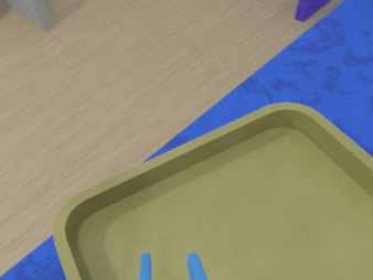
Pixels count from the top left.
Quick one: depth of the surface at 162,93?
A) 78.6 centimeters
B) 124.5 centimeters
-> B
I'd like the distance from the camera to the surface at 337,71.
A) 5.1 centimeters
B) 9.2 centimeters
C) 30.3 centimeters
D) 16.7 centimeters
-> C
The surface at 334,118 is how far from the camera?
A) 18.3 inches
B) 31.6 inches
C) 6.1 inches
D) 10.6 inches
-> D
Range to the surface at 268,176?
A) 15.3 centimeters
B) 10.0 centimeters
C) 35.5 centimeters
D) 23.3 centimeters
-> D
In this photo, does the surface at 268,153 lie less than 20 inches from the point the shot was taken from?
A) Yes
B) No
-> A
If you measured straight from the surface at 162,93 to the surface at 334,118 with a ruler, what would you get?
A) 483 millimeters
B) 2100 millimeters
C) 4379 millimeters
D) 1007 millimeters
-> D
